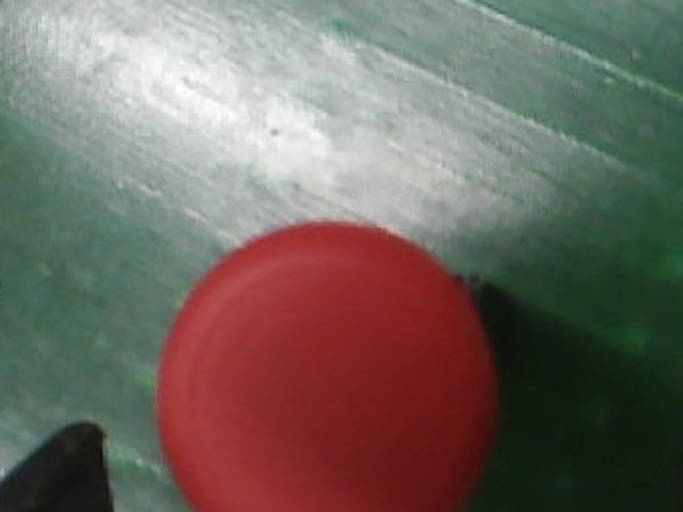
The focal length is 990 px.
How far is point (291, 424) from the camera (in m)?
0.109
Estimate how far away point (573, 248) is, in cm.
17.8
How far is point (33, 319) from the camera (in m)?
0.188
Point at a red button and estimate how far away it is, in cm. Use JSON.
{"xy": [327, 394], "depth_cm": 10.9}
